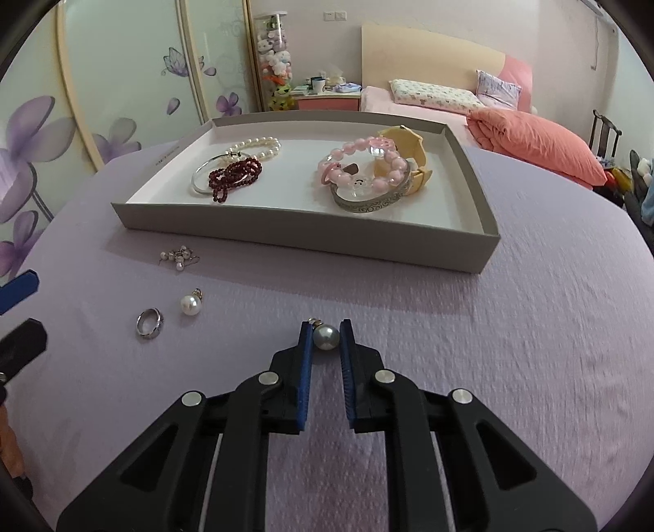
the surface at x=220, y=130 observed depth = 0.30 meters
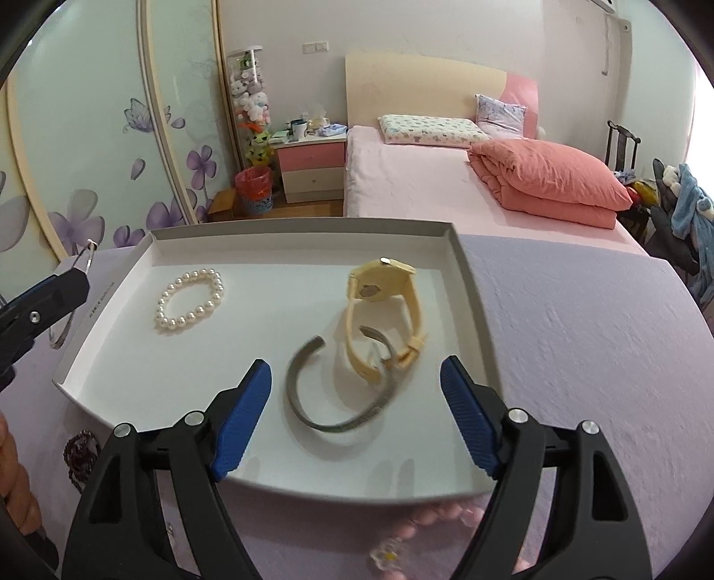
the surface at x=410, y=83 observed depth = 1.45 meters
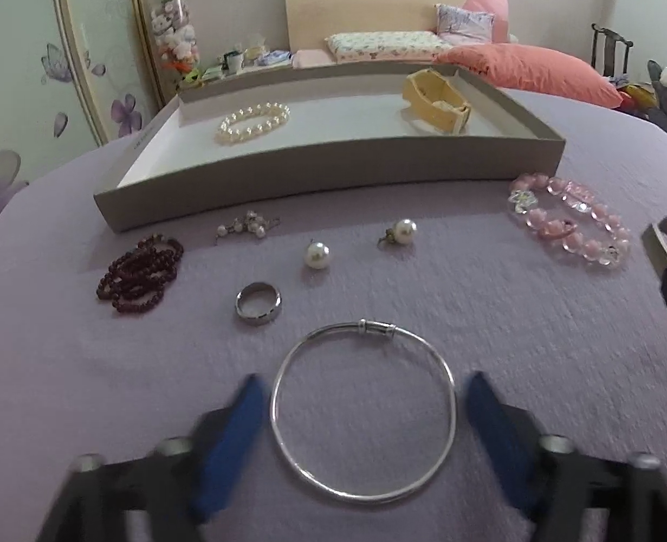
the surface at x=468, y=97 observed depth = 0.31 meters
